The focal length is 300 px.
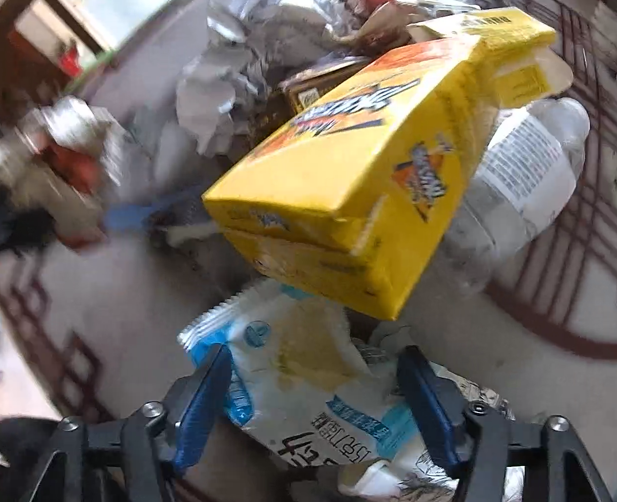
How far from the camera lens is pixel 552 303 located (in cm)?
13.3

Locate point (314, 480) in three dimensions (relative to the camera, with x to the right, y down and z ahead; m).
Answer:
(0.003, 0.126, 0.132)

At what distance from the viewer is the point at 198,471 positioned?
0.464 ft

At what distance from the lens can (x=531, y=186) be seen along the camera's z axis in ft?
0.311

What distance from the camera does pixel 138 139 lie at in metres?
0.203

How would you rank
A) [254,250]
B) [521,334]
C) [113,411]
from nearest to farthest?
[254,250]
[521,334]
[113,411]

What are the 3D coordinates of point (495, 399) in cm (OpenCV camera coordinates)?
(9.9, 7.7, 12.3)

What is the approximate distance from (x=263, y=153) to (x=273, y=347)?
70 millimetres

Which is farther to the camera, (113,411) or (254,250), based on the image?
(113,411)

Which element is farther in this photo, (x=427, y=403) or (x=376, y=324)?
(x=376, y=324)

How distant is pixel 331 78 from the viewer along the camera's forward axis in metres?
0.127

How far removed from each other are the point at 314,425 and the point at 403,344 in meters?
0.063

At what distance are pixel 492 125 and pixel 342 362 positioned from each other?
0.111 meters

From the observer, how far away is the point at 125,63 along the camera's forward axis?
23.9cm

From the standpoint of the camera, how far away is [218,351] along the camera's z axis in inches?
4.02

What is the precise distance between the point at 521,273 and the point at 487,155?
8.0 centimetres

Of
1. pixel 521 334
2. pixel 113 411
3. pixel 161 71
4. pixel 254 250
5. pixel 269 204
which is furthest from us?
pixel 161 71

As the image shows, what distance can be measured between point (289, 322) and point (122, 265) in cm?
13.9

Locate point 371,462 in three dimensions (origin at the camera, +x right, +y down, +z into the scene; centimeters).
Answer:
(2.7, 9.0, 10.5)

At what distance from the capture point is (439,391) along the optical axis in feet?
0.259

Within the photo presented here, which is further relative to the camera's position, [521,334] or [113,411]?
[113,411]

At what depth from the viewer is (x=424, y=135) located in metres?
0.067

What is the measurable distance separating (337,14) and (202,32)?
15.5 cm
